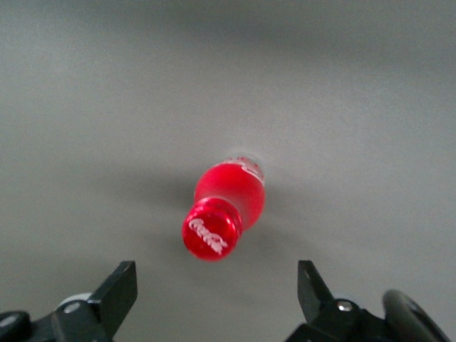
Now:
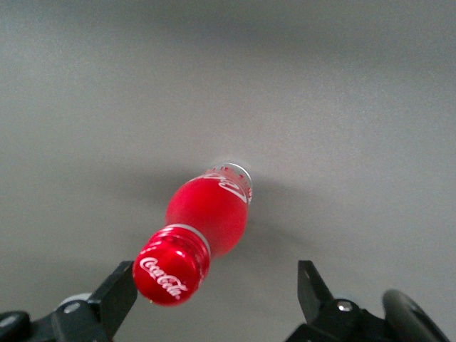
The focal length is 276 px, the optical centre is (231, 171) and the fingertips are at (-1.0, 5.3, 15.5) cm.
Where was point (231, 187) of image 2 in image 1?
[251, 171]
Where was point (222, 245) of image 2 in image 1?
[248, 218]
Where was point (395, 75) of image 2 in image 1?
[397, 75]
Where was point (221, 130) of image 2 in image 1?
[236, 124]
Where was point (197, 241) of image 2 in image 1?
[233, 208]
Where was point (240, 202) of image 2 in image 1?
[260, 185]
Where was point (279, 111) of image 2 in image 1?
[290, 107]
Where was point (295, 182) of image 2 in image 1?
[303, 173]
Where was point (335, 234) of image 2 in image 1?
[337, 229]
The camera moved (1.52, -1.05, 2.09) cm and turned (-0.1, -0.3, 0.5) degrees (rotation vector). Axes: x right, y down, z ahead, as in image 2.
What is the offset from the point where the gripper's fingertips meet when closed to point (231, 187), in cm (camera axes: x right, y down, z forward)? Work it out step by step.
Match in image 1: (251, 171)
Lens distortion: small
Corrected for the turn = (251, 171) rotated by (0.1, 0.3, -0.5) degrees = (252, 170)
Parallax in x = 252 - 231 = 21 px
Pixels from centre = 252 - 231 = 21 px
Depth = (focal length * move right - pixels from centre * move ahead) / parallax = (276 * 1.52 - 21 * 2.09) / 21 = (419.52 - 43.89) / 21 = 375.63 / 21 = 17.9 cm
Right of the camera = (x - centre x) * depth / focal length = (231 - 231) * 17.9 / 276 = 0.0 cm
Down from the camera = (y - centre y) * depth / focal length = (187 - 171) * 17.9 / 276 = 1.0 cm
From the fingertips = (right, down, depth) - fingertips = (0.0, 1.0, 17.9) - (-1.0, 5.3, 15.5) = (1.0, -4.3, 2.4) cm
Between the fingers? no
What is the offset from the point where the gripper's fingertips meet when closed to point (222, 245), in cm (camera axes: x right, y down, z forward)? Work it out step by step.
Match in image 1: (248, 218)
Lens distortion: small
Corrected for the turn = (248, 218) rotated by (0.1, 0.3, -0.5) degrees = (250, 217)
Parallax in x = 250 - 222 = 28 px
Pixels from centre = 250 - 231 = 19 px
Depth = (focal length * move right - pixels from centre * move ahead) / parallax = (276 * 1.52 - 19 * 2.09) / 28 = (419.52 - 39.71) / 28 = 379.81 / 28 = 13.6 cm
Right of the camera = (x - centre x) * depth / focal length = (222 - 231) * 13.6 / 276 = -0.4 cm
Down from the camera = (y - centre y) * depth / focal length = (245 - 171) * 13.6 / 276 = 3.6 cm
From the fingertips = (right, down, depth) - fingertips = (-0.4, 3.6, 13.6) - (-1.0, 5.3, 15.5) = (0.6, -1.7, -1.9) cm
Between the fingers? no
